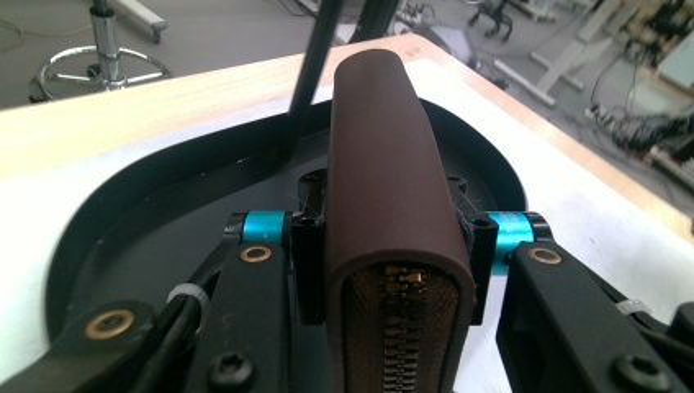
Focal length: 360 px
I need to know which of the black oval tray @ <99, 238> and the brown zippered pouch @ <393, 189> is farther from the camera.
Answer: the black oval tray
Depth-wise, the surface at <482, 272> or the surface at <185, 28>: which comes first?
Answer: the surface at <482, 272>
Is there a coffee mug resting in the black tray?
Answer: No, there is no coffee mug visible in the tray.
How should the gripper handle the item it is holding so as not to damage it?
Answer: It should hold the item by its flat sides with moderate pressure and avoid pulling on the zipper.
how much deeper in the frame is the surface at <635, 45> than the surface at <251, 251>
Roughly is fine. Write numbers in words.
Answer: two hundred eighty-nine centimetres
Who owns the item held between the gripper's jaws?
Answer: The photograph does not show who owns it, so this cannot be determined.
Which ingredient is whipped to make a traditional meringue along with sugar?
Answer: Egg whites
